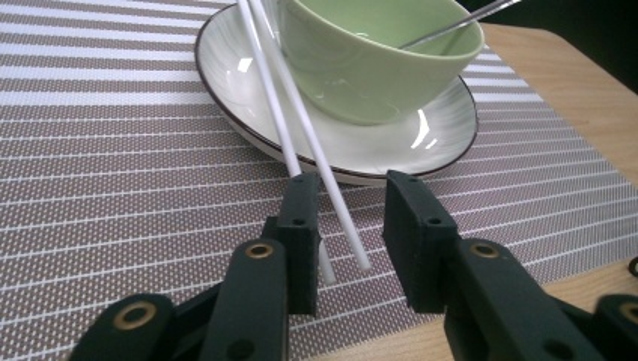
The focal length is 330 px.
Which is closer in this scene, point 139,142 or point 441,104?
point 139,142

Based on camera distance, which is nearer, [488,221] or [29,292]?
[29,292]

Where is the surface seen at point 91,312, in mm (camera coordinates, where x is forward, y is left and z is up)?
(121, 85, -49)

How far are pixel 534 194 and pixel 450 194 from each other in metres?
0.069

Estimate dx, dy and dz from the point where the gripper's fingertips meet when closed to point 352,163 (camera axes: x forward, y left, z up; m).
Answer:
(0.076, -0.010, 0.017)

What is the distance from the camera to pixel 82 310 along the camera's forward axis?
0.121m

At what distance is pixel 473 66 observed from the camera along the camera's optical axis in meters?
0.323

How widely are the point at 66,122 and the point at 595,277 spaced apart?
0.307 m

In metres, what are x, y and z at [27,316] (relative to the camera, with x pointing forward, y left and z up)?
(0.116, 0.104, -0.049)

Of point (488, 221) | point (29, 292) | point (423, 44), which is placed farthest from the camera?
point (423, 44)

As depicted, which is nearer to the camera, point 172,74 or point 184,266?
point 184,266

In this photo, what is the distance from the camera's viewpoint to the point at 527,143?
0.855 feet

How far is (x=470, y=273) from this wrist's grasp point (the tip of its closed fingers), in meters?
0.054

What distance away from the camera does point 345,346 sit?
0.135 meters

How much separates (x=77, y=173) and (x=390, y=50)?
15.6 centimetres

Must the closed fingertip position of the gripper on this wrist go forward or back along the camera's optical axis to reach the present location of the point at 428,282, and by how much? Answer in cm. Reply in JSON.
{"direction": "back", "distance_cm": 3.3}

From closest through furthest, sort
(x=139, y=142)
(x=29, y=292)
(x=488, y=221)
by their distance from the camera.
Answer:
1. (x=29, y=292)
2. (x=139, y=142)
3. (x=488, y=221)

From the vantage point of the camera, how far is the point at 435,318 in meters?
0.151

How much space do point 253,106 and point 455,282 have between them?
16.1 centimetres

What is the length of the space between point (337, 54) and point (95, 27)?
0.182 meters

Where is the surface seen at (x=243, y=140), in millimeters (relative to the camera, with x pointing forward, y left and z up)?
(191, 45, 23)

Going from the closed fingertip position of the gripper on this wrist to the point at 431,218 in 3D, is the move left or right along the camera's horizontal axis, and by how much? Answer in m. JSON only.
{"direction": "right", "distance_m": 0.017}

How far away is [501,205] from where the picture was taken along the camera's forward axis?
209 millimetres

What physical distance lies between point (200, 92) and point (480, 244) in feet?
0.619

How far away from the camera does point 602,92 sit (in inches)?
14.22

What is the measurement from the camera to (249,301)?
57 millimetres

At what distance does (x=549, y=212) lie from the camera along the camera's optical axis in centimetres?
21.5
